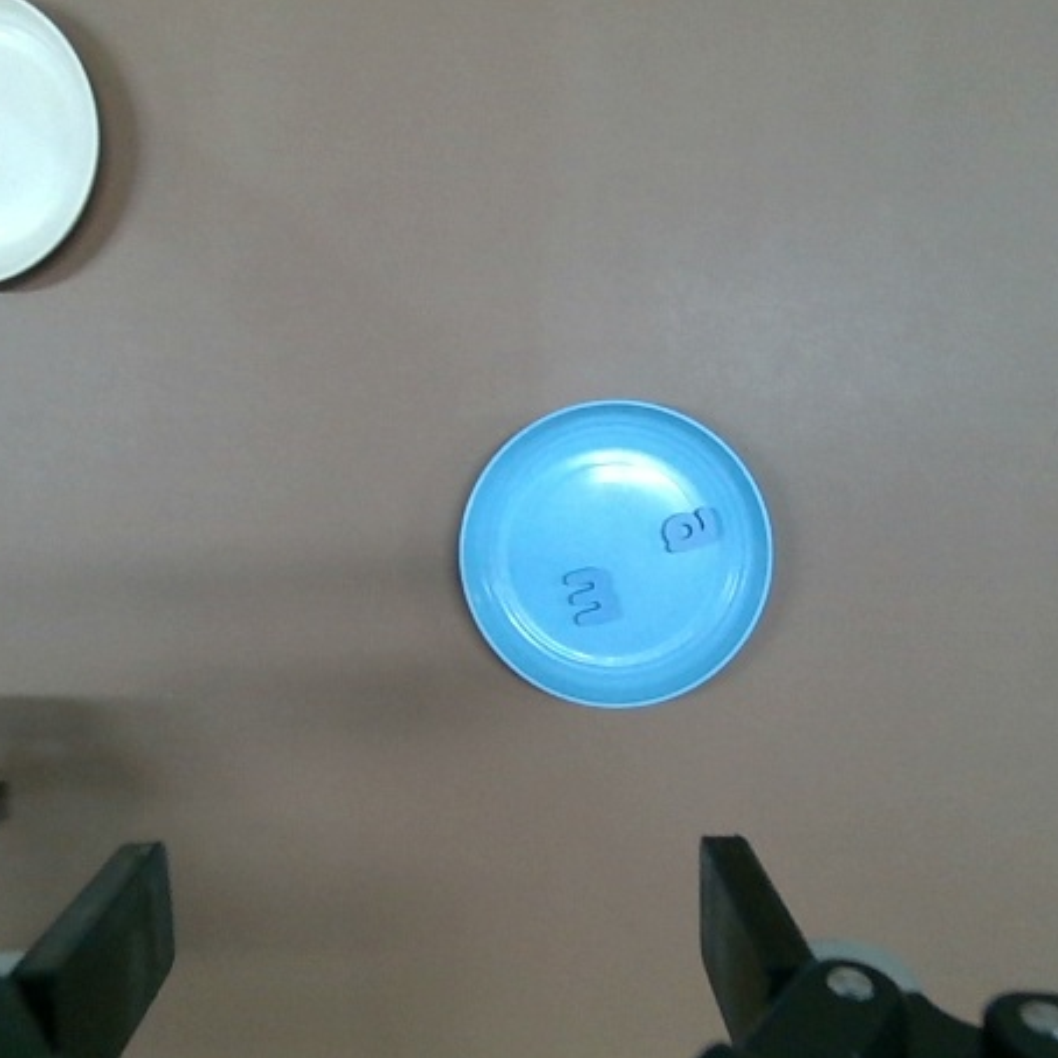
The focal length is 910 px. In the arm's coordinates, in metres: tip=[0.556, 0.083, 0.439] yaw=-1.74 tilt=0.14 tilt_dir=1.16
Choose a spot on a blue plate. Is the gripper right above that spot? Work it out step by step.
Blue plate: at (614, 530)
Where the gripper would land: (563, 559)
Gap right in the image ≈ 0.033 m
Gap up in the image ≈ 0.020 m
Image right, in the arm's axes = (cos(yaw), sin(yaw)) = (cos(-1.74), sin(-1.74)) = (-0.168, -0.986)
Image up, in the arm's axes = (-sin(yaw), cos(yaw)) = (0.986, -0.168)
Move = gap right · image right + gap up · image up = 0.033 · (-0.168, -0.986) + 0.020 · (0.986, -0.168) = (0.014, -0.036) m
Goal = tip + move = (0.556, 0.083) + (0.014, -0.036) = (0.570, 0.047) m
Distance to move = √(0.014² + (-0.036)²) = 0.039 m
Lined up (within 0.02 m)? 0.039 ≥ 0.02, so no
